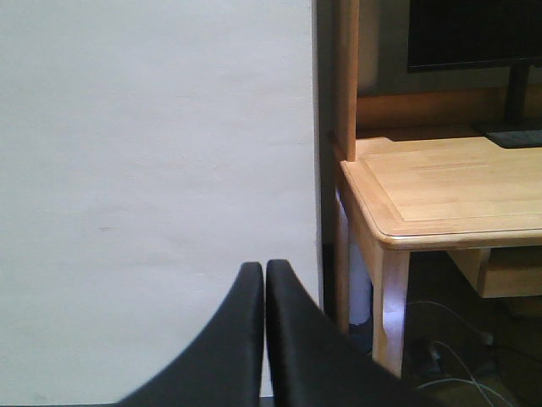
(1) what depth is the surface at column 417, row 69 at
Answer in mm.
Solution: About 830 millimetres from the camera.
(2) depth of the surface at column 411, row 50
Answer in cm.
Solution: I'd estimate 82 centimetres.
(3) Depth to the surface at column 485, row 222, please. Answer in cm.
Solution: It's 57 centimetres away.
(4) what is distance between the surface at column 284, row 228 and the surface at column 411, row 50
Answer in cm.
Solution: They're about 43 centimetres apart.
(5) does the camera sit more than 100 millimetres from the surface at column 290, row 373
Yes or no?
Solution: No.
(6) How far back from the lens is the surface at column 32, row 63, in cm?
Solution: It's about 77 centimetres away.
